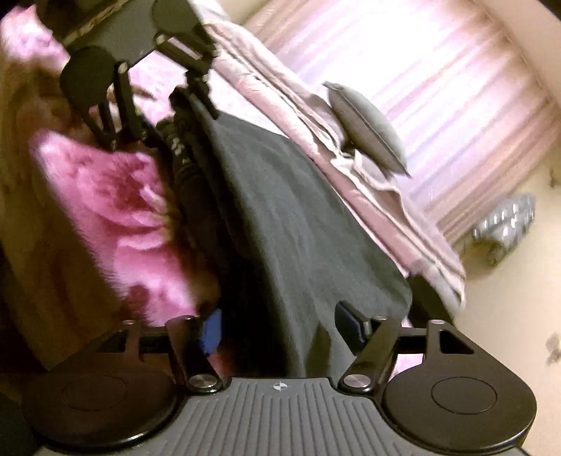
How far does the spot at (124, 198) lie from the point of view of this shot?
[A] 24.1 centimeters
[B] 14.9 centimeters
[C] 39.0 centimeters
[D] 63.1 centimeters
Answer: [B]
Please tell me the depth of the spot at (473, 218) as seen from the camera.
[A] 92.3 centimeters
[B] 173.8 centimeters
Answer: [B]
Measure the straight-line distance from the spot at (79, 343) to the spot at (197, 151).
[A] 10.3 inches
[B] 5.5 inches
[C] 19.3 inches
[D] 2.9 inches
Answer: [B]
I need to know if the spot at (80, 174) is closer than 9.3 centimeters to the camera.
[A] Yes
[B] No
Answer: [B]
